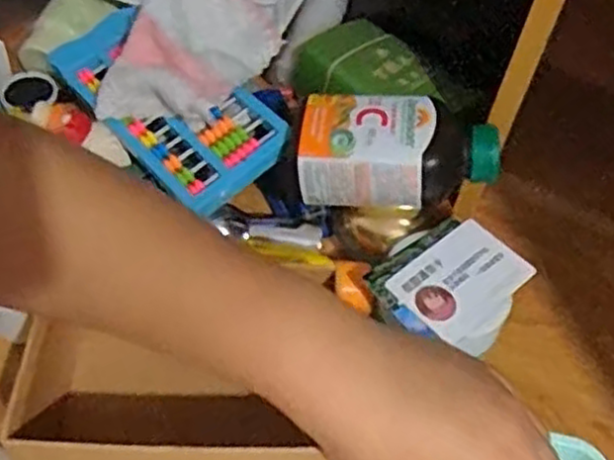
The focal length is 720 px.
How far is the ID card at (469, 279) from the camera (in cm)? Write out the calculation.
Edge pixels: (394, 274), (489, 348)
Physical size ≈ 7.5 cm
Size in the image = √((489 − 394)² + (348 − 274)²) = 120 px
Depth = focal length × physical size ÷ size in the image = 720 × 7.5 ÷ 120 = 45.0 cm
